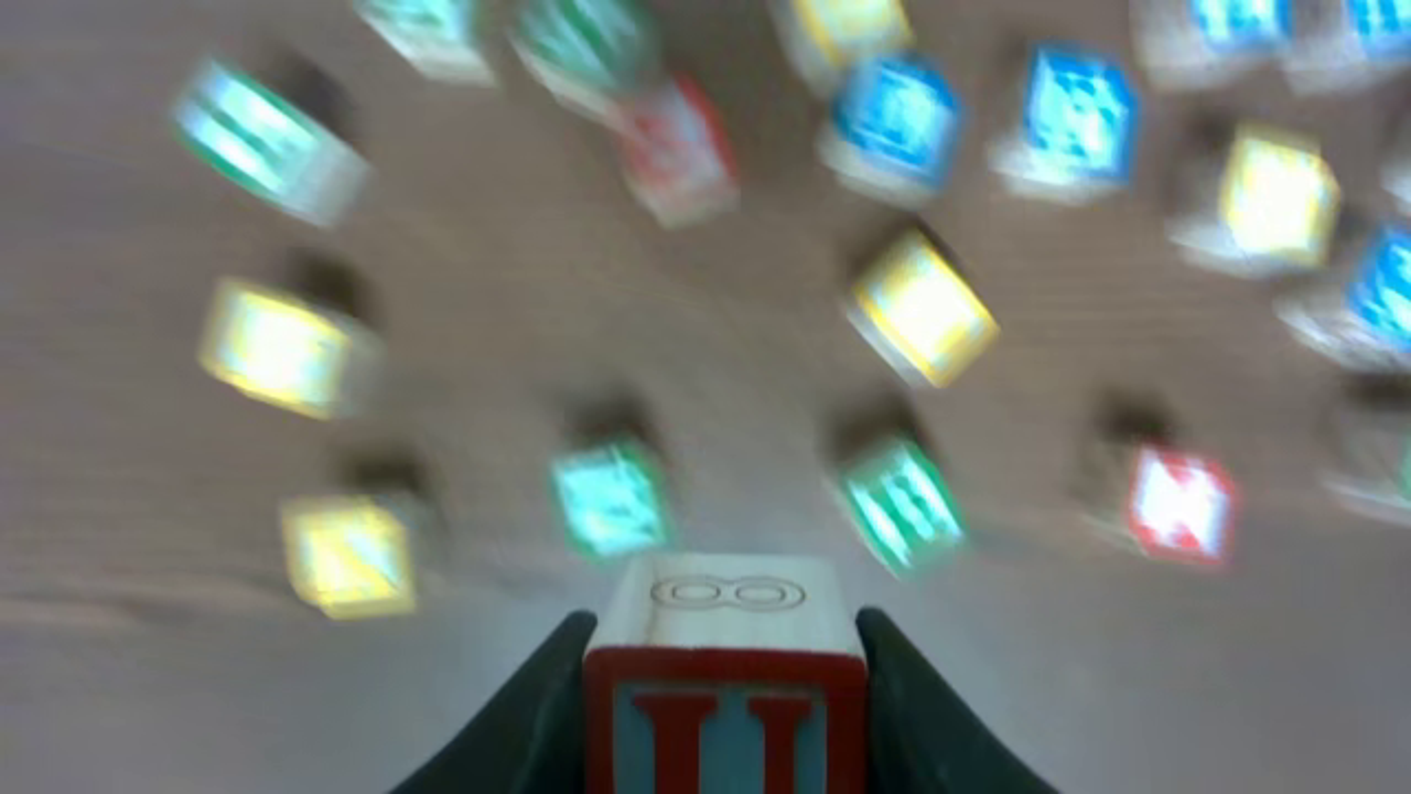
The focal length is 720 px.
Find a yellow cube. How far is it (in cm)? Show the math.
Location: (281, 349)
Edges: (262, 401), (301, 302)
Apparent size = sqrt((301 - 262)^2 + (401 - 302)^2) = 106 px
Real size ≈ 3.4 cm
Depth = focal length * real size / apparent size = 720 * 3.4 / 106 = 23.1 cm
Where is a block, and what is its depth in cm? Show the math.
Location: (722, 660)
Edges: (585, 673), (865, 673)
Apparent size = 865 - 585 = 280 px
Real size ≈ 2.9 cm
Depth = focal length * real size / apparent size = 720 * 2.9 / 280 = 7.5 cm
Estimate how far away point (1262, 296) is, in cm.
26.4
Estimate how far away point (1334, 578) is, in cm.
26.9
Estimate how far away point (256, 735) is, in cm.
26.3
